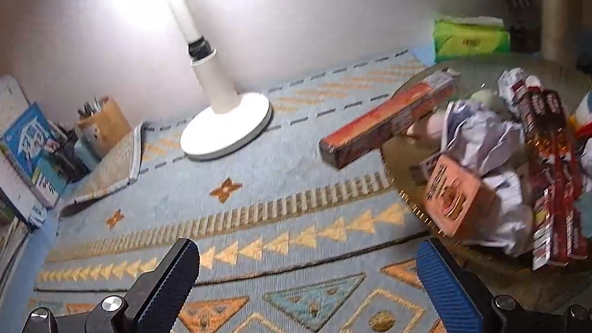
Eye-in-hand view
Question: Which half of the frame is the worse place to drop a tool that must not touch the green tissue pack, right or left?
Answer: right

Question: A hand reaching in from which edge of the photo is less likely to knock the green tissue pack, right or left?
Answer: left

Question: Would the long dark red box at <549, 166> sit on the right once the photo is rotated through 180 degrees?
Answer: no

